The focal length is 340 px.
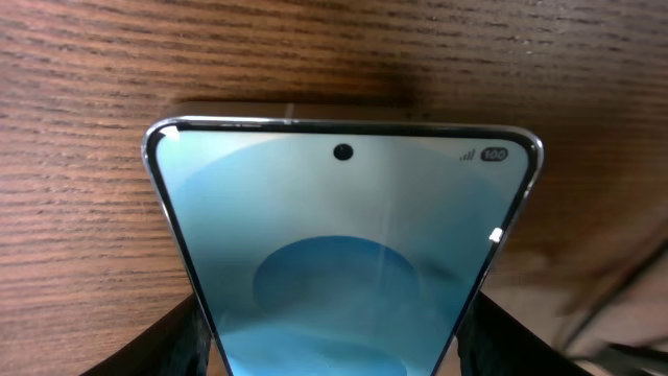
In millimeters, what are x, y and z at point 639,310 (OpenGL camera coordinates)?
(170, -68, -188)

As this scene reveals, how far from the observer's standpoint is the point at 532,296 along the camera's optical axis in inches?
5.75

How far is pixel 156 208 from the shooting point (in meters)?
0.076

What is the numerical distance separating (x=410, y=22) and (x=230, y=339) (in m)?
0.087

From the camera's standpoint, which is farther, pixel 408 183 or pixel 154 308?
pixel 154 308

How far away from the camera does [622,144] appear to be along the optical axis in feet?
0.319

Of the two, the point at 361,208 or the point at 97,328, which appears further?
the point at 97,328

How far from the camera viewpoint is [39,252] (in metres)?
0.076

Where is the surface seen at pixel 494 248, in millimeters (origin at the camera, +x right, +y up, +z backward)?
(34, -13, -72)

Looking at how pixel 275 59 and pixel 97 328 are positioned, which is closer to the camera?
pixel 275 59

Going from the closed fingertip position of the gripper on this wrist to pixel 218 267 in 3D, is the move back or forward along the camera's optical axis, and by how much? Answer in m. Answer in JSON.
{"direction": "back", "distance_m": 0.023}

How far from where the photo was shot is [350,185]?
0.199 feet

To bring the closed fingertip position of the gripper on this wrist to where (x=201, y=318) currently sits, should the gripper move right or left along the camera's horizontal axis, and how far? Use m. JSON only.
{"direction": "left", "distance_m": 0.034}

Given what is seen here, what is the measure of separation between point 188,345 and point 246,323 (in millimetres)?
14

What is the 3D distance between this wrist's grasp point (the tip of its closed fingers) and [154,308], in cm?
5.0

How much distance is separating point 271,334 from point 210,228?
0.039 meters

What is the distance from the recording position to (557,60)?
0.246ft

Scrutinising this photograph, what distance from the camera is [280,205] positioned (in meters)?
0.063

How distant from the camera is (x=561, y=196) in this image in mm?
106

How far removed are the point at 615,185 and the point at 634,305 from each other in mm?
120

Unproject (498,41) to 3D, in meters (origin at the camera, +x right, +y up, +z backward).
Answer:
(0.034, 0.030, -0.069)

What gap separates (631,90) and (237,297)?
0.111 metres

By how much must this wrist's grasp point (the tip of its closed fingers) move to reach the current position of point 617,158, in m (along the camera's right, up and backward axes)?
(0.086, 0.043, -0.005)

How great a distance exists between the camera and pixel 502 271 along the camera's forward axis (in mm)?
126
